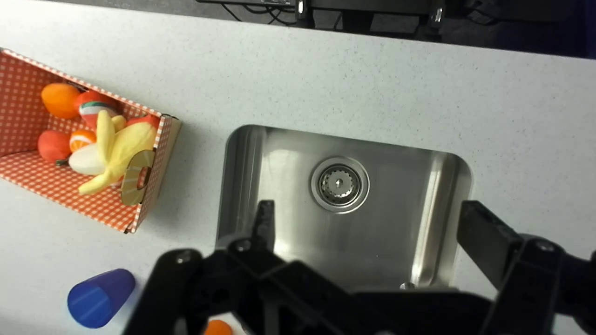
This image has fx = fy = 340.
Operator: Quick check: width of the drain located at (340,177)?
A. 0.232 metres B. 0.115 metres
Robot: B
